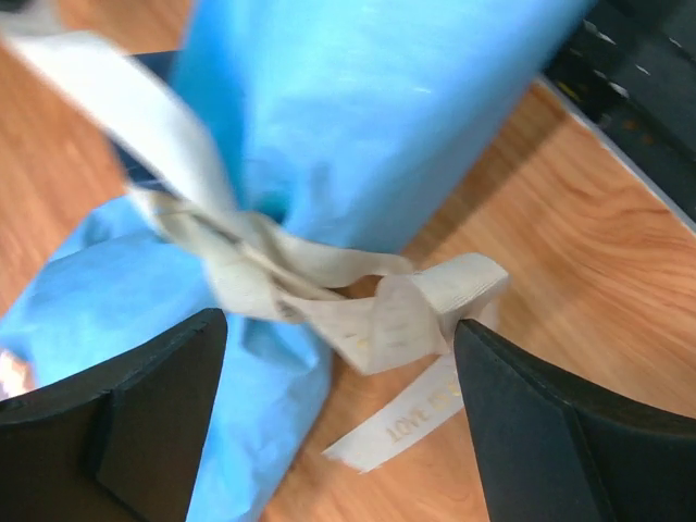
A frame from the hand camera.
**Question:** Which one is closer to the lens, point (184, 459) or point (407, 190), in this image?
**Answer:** point (184, 459)

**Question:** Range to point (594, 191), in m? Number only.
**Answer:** 0.18

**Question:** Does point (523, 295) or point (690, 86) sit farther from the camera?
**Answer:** point (523, 295)

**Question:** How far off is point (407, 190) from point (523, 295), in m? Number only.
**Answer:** 0.07

